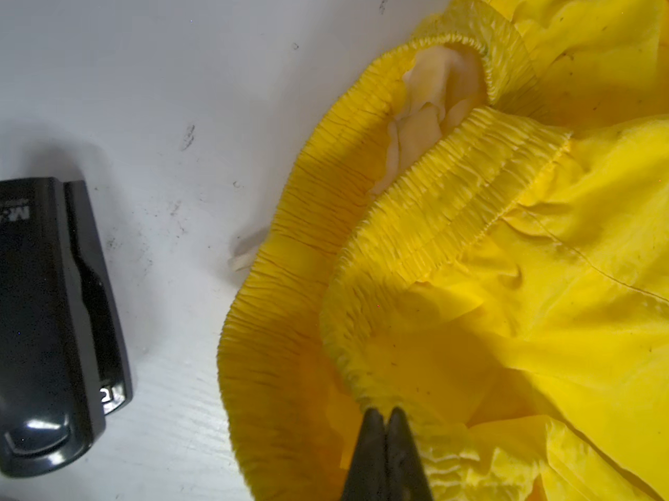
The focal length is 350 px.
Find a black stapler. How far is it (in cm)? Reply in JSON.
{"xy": [50, 346], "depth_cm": 12.6}
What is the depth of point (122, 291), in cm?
17.1
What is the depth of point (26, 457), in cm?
12.3
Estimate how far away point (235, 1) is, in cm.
18.2
